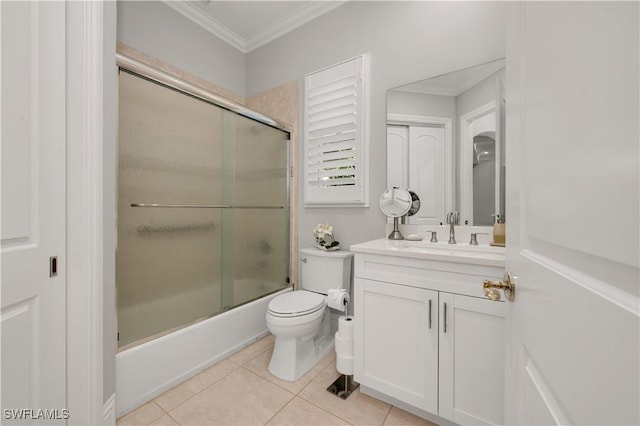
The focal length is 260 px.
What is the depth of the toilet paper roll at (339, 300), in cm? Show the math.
Edge pixels: (325, 300), (350, 300)
Physical size ≈ 16.6 cm
Size in the image = 350 − 325 = 25 px
Distance = focal length × physical size / size in the image = 260 × 16.6 / 25 = 172.6 cm
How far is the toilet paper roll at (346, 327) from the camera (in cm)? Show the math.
Edge pixels: (345, 316), (345, 338)
Physical size ≈ 13.5 cm
Size in the image = 338 − 316 = 22 px
Distance = focal length × physical size / size in the image = 260 × 13.5 / 22 = 159.5 cm
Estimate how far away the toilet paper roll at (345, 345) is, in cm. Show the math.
Edge pixels: (339, 333), (339, 354)
Physical size ≈ 12.5 cm
Size in the image = 354 − 333 = 21 px
Distance = focal length × physical size / size in the image = 260 × 12.5 / 21 = 154.8 cm
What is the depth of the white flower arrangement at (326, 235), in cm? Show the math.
Edge pixels: (326, 224), (326, 250)
Physical size ≈ 21.7 cm
Size in the image = 250 − 224 = 26 px
Distance = focal length × physical size / size in the image = 260 × 21.7 / 26 = 217.0 cm
